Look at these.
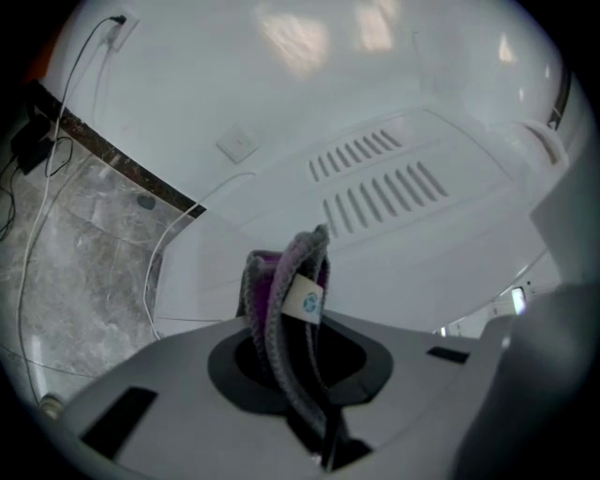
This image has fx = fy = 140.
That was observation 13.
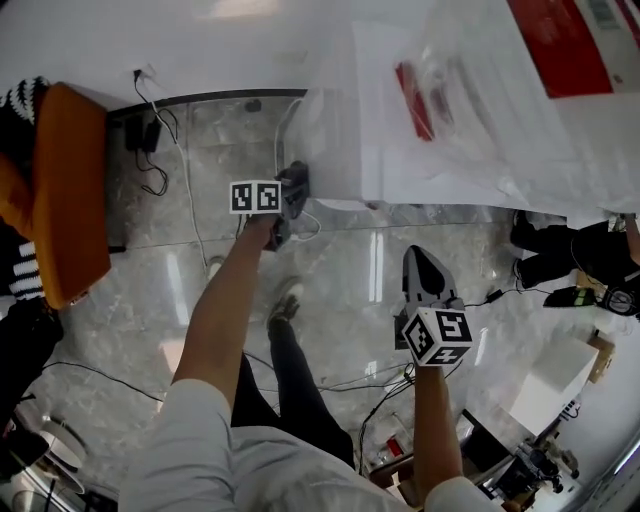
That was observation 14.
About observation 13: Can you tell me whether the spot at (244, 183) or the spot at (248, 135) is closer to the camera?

the spot at (248, 135)

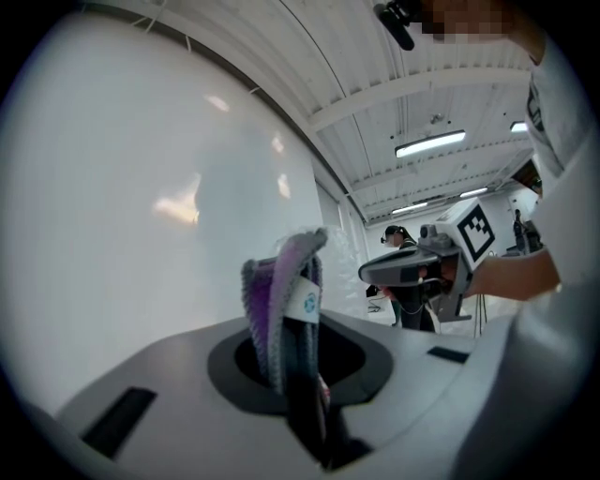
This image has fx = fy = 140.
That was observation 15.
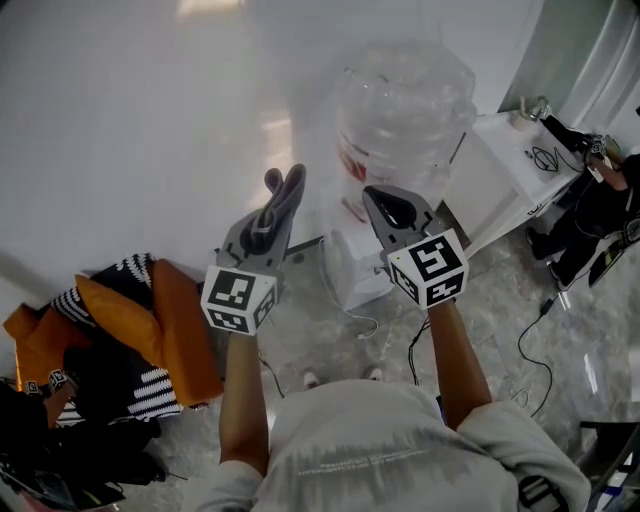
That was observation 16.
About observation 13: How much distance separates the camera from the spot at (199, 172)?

about 15 inches

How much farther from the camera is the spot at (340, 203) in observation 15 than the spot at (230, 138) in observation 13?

109 inches

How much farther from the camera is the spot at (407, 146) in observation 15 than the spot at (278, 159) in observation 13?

42 inches

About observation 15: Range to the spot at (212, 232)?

about 19 inches

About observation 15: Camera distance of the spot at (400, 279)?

about 6 inches

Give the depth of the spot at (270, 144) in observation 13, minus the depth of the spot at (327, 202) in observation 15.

-84 inches

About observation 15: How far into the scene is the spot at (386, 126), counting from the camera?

about 58 inches

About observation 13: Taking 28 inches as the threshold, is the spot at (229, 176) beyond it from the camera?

nope

